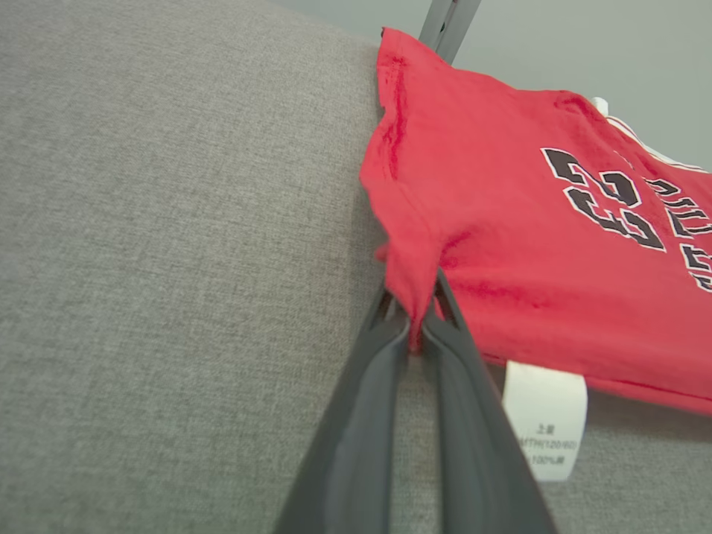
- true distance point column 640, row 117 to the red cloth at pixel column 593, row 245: 756 millimetres
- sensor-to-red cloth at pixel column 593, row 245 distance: 195 millimetres
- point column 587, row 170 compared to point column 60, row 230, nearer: point column 60, row 230
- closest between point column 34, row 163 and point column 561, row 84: point column 34, row 163
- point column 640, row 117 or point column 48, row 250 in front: point column 48, row 250
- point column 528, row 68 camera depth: 645 millimetres
